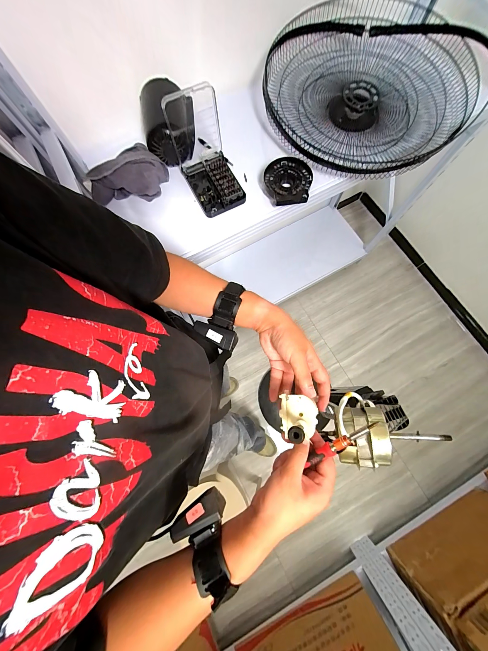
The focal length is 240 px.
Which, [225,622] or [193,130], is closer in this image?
[193,130]

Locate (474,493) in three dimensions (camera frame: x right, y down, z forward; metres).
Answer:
(1.039, 0.755, 1.059)

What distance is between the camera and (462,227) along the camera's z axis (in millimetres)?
1422

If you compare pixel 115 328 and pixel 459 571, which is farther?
pixel 459 571

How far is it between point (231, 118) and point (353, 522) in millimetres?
1817

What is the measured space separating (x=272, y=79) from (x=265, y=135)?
0.129 metres

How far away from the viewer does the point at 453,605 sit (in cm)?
73.0

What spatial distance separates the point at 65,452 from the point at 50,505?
0.033 m

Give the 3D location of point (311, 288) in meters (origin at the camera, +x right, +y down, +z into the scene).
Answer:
(0.446, -0.243, 1.552)

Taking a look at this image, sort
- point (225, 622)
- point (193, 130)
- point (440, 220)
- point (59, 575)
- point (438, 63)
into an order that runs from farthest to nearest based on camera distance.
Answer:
1. point (440, 220)
2. point (225, 622)
3. point (438, 63)
4. point (193, 130)
5. point (59, 575)

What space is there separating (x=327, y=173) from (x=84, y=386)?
70.8cm

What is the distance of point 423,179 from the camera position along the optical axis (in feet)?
3.216

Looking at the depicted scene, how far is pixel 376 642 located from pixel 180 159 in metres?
1.568

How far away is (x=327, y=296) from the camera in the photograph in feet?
5.032

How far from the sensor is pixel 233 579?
0.838 ft

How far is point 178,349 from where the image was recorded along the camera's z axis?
0.348m

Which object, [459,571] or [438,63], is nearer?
[438,63]

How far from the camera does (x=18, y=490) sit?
0.516 ft

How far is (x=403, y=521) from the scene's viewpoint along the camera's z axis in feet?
3.814

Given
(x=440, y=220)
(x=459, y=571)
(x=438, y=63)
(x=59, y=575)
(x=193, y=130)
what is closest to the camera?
(x=59, y=575)

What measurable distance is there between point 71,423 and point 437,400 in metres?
1.769

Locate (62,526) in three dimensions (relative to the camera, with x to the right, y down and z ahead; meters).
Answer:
(-0.133, 0.147, 0.172)

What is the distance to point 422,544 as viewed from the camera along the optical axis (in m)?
0.960
